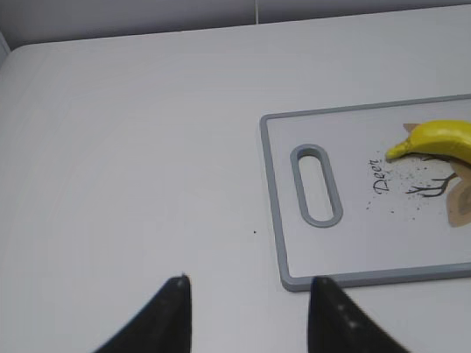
Q: Which side of the board located at column 392, row 231 is the handle on in the image, left or right? Format: JSON
A: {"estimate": "left"}
Q: Which direction in the image, down or up, should the handle be moved toward the board located at column 392, row 231? Format: JSON
A: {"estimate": "down"}
